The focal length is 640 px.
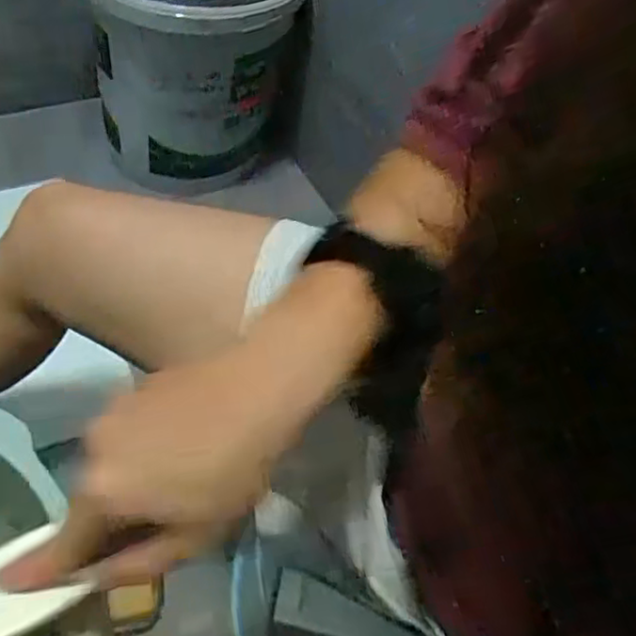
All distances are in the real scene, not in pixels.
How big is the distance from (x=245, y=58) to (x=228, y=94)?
6.6 centimetres

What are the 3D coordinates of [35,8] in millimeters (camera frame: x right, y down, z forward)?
(-439, -479, 885)

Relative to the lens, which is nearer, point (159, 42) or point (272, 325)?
point (272, 325)

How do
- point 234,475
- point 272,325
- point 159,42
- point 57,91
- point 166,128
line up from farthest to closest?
1. point 57,91
2. point 166,128
3. point 159,42
4. point 272,325
5. point 234,475

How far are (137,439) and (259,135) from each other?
83.3 centimetres

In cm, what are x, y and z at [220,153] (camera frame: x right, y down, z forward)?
(-15.9, -26.9, 102.1)

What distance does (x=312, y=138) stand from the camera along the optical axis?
42.53 inches

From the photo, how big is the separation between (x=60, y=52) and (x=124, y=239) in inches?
26.67

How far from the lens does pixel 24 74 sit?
1018 millimetres

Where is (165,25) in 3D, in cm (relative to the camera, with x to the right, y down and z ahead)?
(-19.2, -37.0, 75.2)

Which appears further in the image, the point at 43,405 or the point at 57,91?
the point at 57,91

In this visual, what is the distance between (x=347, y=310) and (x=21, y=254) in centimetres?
36.0

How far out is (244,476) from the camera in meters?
0.266

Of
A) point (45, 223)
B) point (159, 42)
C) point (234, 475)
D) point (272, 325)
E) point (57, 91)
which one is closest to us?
point (234, 475)

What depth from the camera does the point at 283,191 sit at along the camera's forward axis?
1143 mm

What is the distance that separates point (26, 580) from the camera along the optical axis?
0.296 metres

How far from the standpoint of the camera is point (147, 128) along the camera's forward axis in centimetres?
94.3

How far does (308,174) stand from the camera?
1.136 meters

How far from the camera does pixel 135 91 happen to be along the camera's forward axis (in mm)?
868

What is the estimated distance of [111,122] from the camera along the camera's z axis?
0.935 m

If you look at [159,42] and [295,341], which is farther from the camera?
[159,42]

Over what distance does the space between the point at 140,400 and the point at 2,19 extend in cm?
87.7

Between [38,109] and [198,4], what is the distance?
0.502 metres
